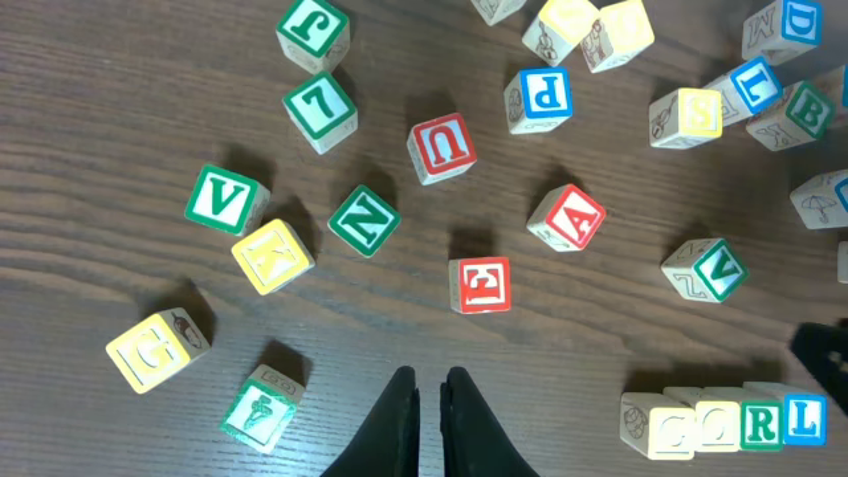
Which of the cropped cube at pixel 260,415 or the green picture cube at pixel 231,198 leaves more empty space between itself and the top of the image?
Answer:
the cropped cube
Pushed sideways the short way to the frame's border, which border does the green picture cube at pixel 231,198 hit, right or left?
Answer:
left
